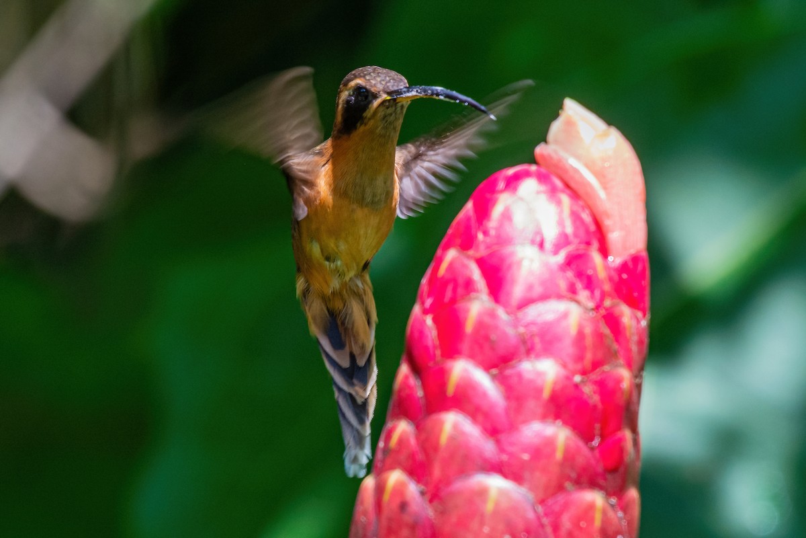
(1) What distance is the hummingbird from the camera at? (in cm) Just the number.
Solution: 27.0
